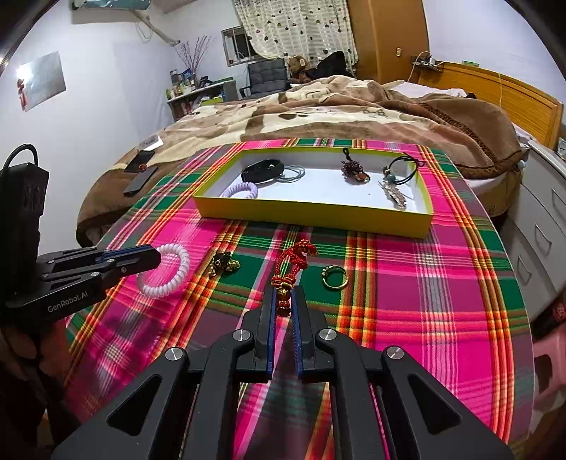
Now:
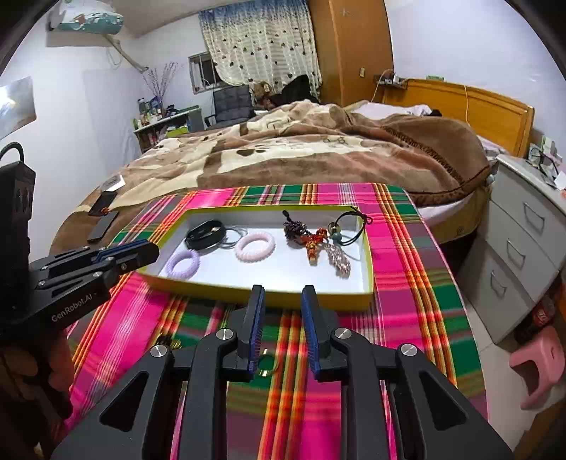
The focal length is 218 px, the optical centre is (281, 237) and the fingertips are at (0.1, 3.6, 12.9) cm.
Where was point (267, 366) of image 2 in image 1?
[335, 281]
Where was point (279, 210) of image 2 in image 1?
[337, 151]
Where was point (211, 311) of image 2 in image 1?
[274, 232]
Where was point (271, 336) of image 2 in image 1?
[338, 255]
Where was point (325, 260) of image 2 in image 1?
[383, 195]
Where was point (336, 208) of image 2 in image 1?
[389, 154]
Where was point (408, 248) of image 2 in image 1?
[454, 197]
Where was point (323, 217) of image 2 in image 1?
[377, 161]
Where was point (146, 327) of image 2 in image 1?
[198, 251]
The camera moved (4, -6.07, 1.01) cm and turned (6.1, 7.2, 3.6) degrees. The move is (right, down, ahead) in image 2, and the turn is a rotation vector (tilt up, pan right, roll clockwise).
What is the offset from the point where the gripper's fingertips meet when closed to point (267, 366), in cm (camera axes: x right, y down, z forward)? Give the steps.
Match in image 1: (335, 281)
Lens distortion: too large to triangulate
Depth by eye ≈ 17.1 cm
Right of the camera ≈ -1.3 cm
Down from the camera ≈ 11.5 cm
From the fingertips = (right, down, depth) − fingertips = (-1.3, 11.5, 17.1) − (0.1, 3.6, 12.9) = (-1.4, 7.9, 4.2) cm
Is that point where the fingertips would close? no
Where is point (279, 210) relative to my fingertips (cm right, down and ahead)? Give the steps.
Match in image 1: (337, 151)
Lens distortion: too large to triangulate
Depth by eye ≈ 32.2 cm
Right of the camera = (x − centre x) × depth / focal length = (279 − 281) × 32.2 / 218 = -0.3 cm
Down from the camera = (y − centre y) × depth / focal length = (210 − 237) × 32.2 / 218 = -4.0 cm
From the fingertips = (right, down, depth) − fingertips = (-0.3, -4.0, 32.2) − (0.1, 3.6, 12.9) = (-0.4, -7.6, 19.3) cm
Is that point where the fingertips would close? no
